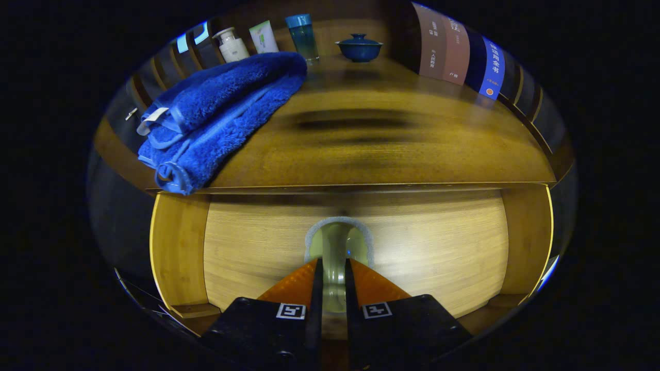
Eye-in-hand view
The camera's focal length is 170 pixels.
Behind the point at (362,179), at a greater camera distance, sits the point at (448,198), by 10.7 centimeters.
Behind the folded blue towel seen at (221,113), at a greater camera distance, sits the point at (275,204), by 12.8 centimeters.
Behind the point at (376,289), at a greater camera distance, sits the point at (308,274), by 2.7 centimeters.
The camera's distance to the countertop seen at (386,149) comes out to 9.2 centimeters.
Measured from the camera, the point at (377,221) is 19.5 centimeters away.
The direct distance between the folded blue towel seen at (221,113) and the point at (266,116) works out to 3.8 centimeters.
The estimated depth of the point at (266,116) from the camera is 11.7 centimeters.
